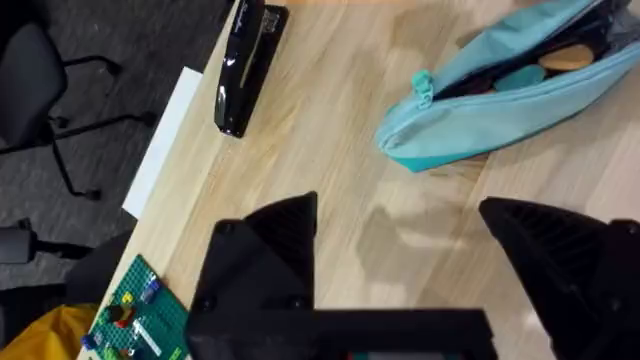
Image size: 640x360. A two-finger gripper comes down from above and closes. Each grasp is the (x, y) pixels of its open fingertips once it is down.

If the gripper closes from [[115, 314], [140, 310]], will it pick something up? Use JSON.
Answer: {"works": true}

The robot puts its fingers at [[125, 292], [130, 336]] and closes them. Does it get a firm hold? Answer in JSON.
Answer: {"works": true}

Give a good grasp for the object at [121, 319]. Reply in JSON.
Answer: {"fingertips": [[126, 289], [127, 340]]}

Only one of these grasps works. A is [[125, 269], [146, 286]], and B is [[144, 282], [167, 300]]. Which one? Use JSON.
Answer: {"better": "B", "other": "misses"}

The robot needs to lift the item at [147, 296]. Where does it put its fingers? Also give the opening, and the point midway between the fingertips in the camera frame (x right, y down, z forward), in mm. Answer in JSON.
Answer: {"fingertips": [[147, 309], [162, 273]], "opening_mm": 57, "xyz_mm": [-231, 153, 521]}

